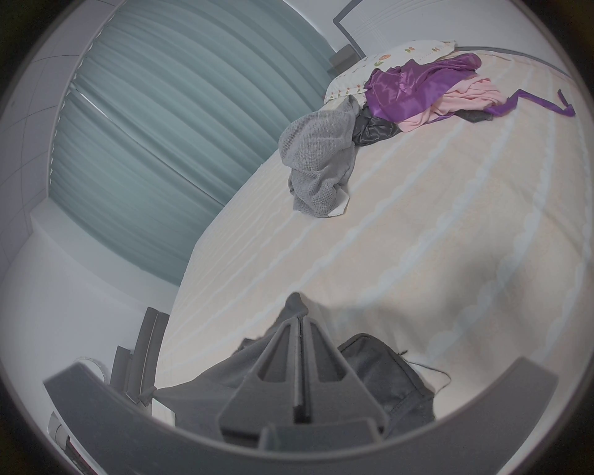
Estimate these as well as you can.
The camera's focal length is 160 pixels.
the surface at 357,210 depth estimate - 22.6 cm
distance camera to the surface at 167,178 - 121.2 cm
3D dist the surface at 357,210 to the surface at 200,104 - 150.4 cm
